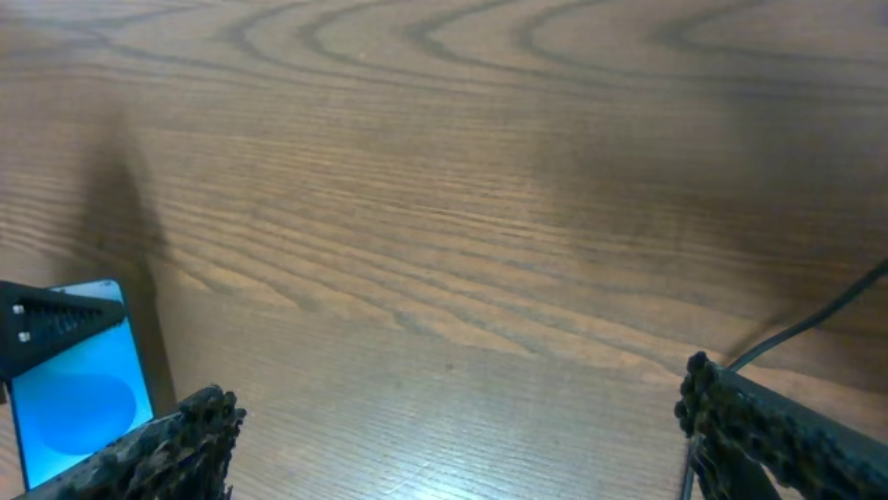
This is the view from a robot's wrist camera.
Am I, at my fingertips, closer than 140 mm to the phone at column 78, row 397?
Nope
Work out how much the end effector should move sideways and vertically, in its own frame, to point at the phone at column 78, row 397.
245 mm left, 145 mm down
